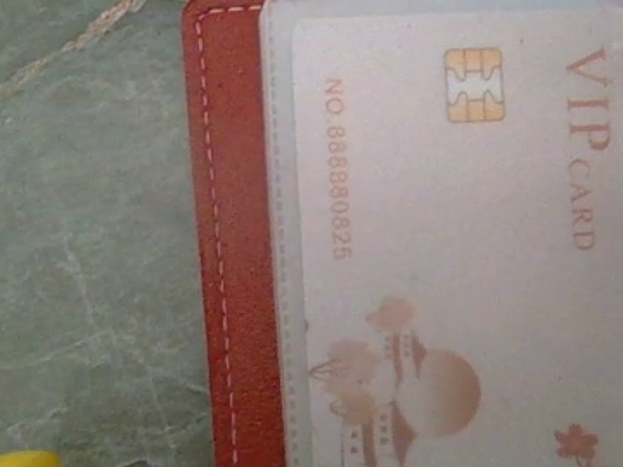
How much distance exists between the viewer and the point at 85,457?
11.6 centimetres

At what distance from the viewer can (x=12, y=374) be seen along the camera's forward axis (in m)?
0.118

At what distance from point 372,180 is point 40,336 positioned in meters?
0.061

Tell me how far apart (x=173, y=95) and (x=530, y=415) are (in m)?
0.077

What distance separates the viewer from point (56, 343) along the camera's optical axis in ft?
0.384

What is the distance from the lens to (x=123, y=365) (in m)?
0.116

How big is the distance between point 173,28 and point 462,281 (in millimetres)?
64

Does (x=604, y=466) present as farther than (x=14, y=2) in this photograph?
No

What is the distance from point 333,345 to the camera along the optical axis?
10.9 cm

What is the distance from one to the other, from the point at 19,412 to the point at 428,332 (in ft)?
0.224

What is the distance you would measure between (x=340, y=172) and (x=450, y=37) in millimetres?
28

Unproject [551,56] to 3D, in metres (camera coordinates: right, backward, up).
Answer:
(0.038, -0.104, 0.028)

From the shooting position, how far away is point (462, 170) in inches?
4.10

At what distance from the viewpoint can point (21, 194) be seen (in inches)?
4.66

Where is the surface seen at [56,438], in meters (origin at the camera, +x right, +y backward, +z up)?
(-0.041, -0.117, -0.034)

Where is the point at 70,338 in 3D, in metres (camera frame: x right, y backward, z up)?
(-0.039, -0.117, -0.017)

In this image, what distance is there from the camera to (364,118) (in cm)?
10.9

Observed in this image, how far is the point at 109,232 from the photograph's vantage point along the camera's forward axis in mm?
117

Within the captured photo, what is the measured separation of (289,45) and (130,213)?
0.038m
